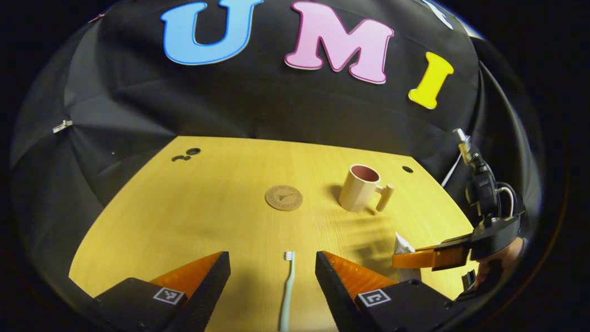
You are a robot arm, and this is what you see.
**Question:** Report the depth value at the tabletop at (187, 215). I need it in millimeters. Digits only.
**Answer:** 314

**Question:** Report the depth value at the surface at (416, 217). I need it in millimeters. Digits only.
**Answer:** 394

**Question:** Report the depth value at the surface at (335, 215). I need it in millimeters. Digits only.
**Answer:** 395

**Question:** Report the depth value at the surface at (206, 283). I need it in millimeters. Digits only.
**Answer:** 78

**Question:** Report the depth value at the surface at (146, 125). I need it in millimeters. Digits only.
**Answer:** 499

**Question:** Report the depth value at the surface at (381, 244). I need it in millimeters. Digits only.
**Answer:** 326

